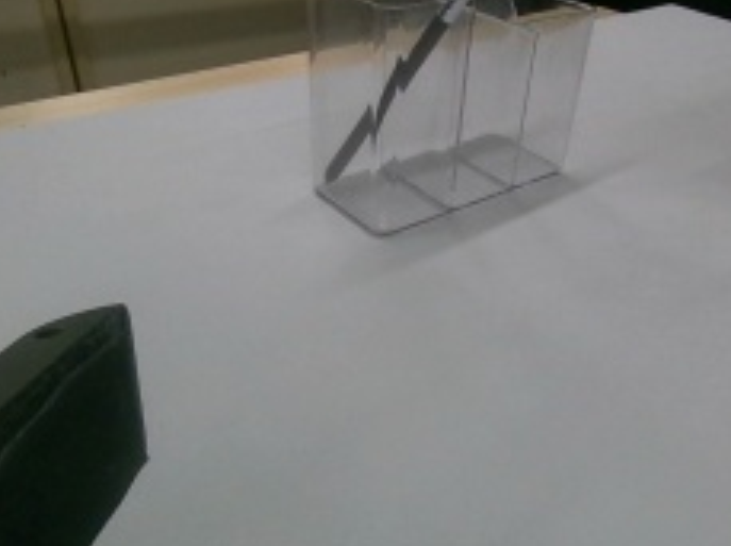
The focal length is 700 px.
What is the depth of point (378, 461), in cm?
21.0
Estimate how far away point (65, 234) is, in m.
0.30
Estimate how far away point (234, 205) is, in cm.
32.9
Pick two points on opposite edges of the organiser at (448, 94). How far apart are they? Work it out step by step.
Actual size ≈ 12.9 cm
Opposite edges: (310, 102), (574, 89)
Apparent size = √((574 - 310)² + (102 - 89)²) = 264 px
